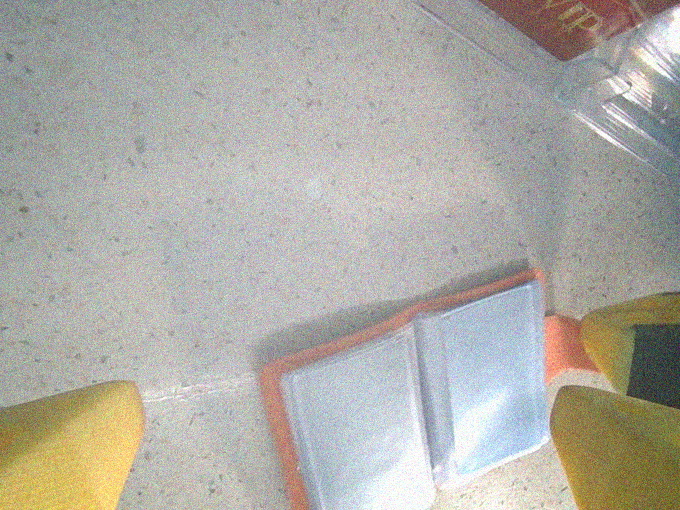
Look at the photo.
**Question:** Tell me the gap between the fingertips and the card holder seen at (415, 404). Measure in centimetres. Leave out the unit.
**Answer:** 10.1

